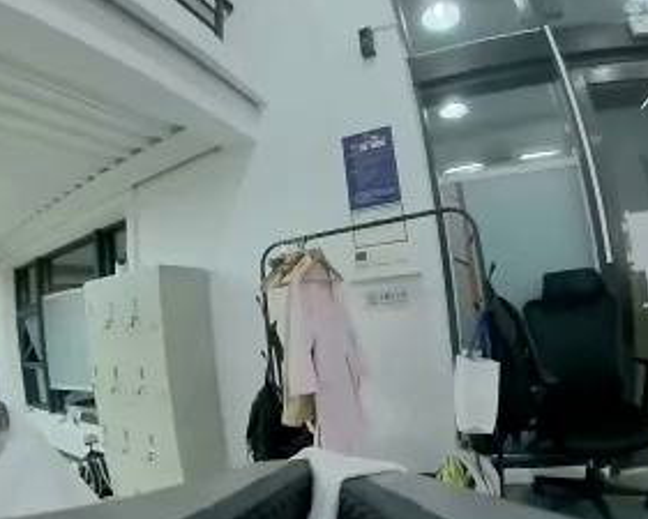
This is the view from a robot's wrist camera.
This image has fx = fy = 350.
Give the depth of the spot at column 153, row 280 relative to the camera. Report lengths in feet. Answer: approximately 6.6 feet
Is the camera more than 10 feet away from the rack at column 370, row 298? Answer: nope
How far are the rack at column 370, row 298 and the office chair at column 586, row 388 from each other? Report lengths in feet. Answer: approximately 4.2 feet
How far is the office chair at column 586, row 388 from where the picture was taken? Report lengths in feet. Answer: approximately 5.0 feet
